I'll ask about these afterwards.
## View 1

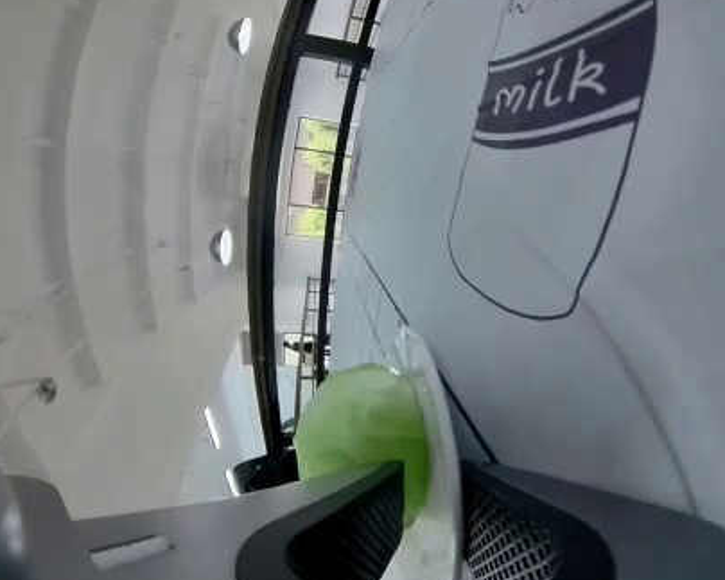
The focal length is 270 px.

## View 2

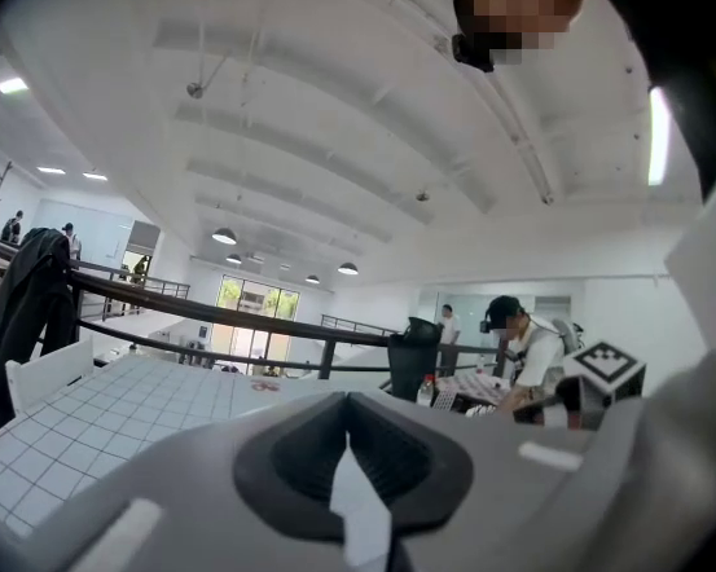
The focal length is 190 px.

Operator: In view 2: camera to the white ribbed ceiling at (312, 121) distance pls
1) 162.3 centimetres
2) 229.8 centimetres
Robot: 2
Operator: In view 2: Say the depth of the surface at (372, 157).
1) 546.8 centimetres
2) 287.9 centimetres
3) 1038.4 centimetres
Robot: 2
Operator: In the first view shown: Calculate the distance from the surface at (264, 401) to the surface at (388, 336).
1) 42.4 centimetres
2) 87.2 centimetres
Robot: 2
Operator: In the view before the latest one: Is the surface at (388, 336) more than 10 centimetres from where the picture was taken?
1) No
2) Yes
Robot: 2
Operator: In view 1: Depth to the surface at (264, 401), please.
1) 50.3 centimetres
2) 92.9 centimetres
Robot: 2
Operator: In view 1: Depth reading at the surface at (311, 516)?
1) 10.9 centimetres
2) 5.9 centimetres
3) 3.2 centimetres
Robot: 2
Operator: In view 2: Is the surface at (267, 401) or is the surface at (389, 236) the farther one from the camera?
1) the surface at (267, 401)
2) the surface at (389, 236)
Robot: 2
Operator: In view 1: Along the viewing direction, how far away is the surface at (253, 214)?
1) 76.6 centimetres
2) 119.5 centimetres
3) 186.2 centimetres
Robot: 1
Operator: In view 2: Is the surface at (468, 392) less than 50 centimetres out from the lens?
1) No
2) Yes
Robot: 1
